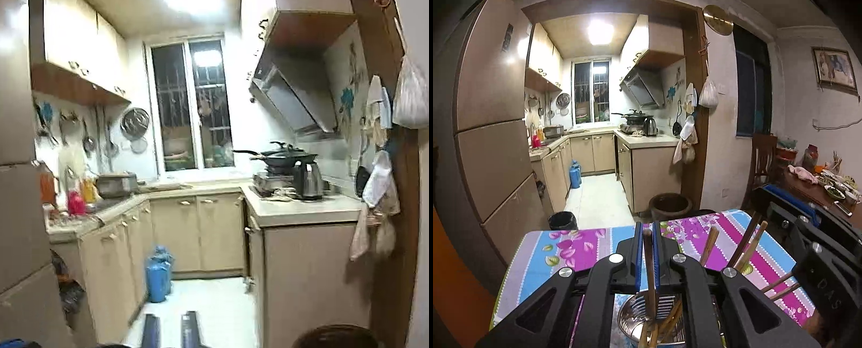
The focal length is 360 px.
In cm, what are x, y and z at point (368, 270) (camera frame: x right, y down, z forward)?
(70.8, 40.1, 145.0)

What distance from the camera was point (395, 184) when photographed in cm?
122.7

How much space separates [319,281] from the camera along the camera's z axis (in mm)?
1462

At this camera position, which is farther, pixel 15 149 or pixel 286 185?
pixel 286 185

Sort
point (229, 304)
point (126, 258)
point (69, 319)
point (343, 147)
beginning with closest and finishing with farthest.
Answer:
point (69, 319), point (343, 147), point (126, 258), point (229, 304)

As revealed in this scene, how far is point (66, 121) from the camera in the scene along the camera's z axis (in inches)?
104.00

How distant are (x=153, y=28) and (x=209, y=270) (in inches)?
91.10

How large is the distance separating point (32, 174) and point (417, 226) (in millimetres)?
1356

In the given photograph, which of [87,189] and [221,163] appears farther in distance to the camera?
[221,163]

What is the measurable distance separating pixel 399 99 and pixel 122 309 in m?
1.81

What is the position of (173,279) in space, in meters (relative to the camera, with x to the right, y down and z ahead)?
(-0.360, 0.929, 3.002)

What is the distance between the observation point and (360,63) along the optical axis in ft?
4.96

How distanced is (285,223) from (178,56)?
8.225 feet

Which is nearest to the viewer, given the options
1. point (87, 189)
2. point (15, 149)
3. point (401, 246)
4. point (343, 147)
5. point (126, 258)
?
point (15, 149)

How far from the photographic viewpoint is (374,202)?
125.1 cm

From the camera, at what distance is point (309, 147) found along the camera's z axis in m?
2.58

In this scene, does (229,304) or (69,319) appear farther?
(229,304)

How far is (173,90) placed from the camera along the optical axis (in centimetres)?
345.4

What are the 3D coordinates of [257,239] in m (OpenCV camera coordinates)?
(0.206, 0.307, 1.640)

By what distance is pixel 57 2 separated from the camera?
1.79m

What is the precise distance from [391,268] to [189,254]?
1.97 meters

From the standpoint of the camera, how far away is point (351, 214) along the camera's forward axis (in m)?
1.44

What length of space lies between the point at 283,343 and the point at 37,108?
6.964ft
